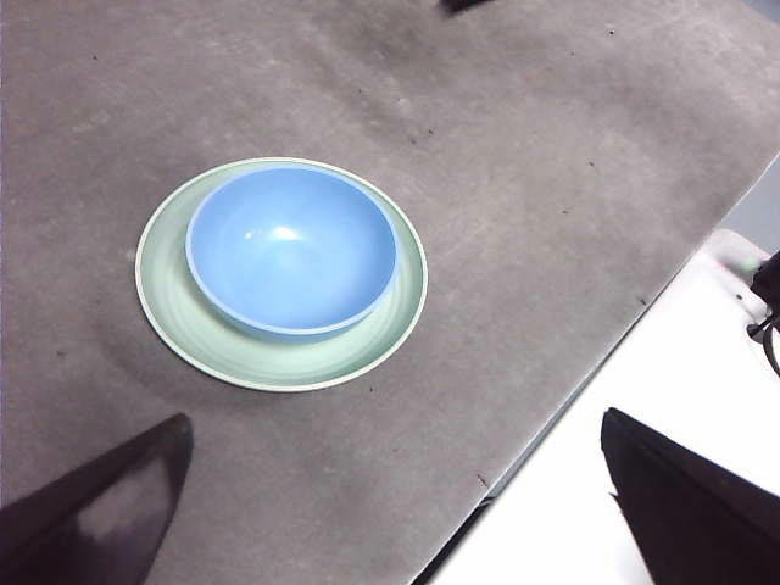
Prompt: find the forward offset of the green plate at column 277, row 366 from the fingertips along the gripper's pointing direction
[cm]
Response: Approx. 22.1 cm.

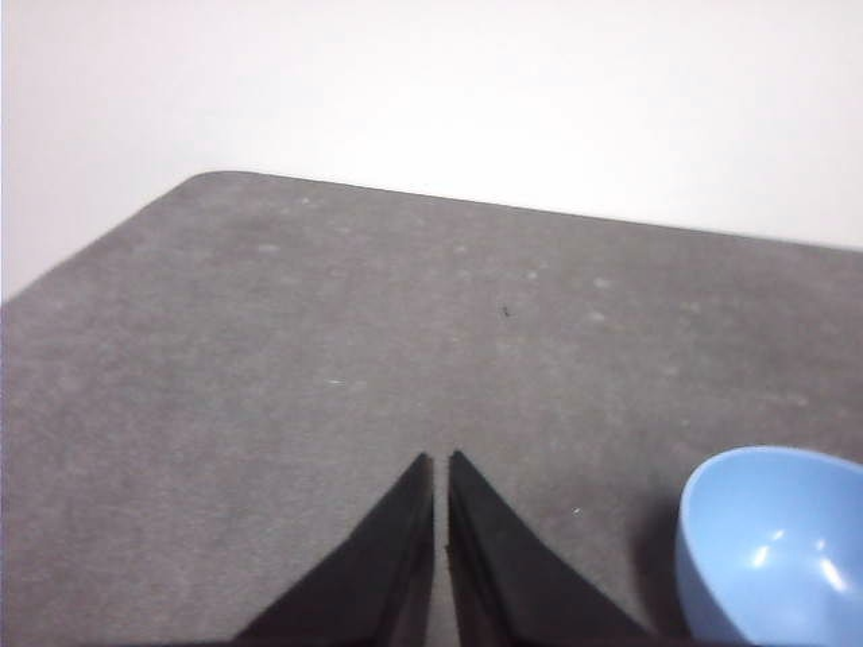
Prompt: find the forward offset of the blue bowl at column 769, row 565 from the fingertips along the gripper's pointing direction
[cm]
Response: Approx. 11.6 cm.

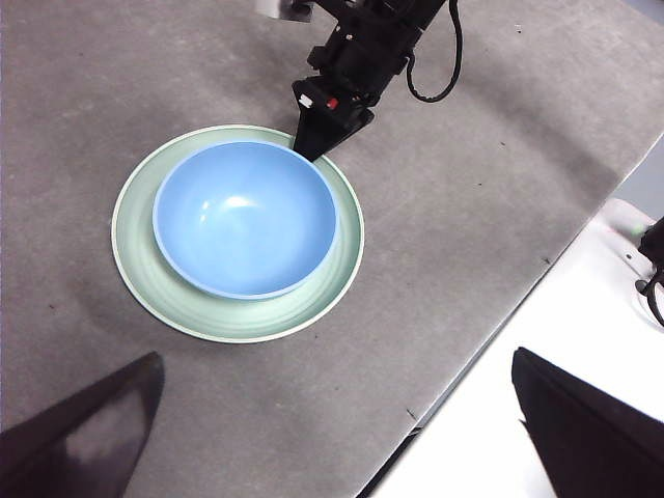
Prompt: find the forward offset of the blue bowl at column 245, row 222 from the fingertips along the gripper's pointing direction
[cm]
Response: Approx. 29.7 cm.

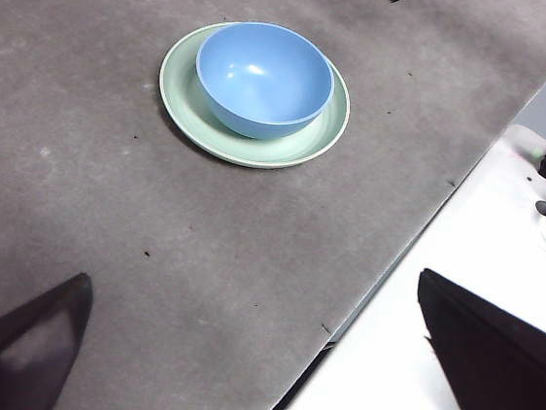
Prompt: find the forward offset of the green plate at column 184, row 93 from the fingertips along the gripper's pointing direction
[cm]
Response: Approx. 35.8 cm.

